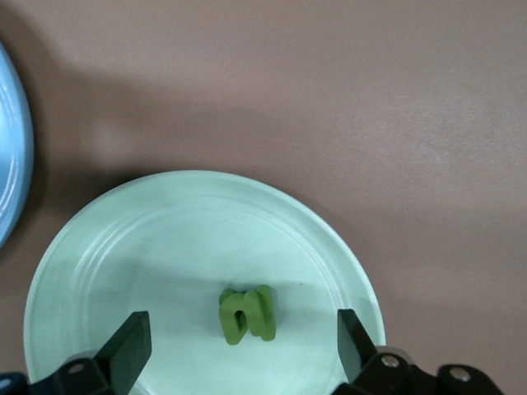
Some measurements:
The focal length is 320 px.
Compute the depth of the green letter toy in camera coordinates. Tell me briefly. Maybe 18.1 cm.
